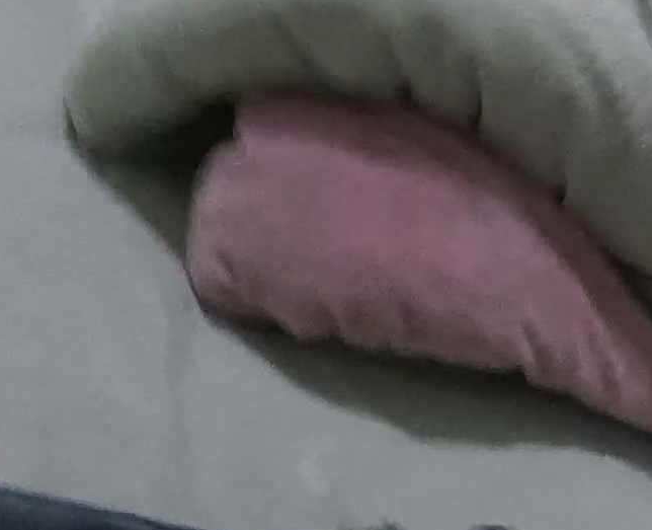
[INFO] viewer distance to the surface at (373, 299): 26.2 cm
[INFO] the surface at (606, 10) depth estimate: 25.8 cm
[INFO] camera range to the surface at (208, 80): 31.3 cm
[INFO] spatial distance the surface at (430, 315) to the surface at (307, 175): 6.7 cm
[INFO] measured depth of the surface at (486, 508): 22.0 cm
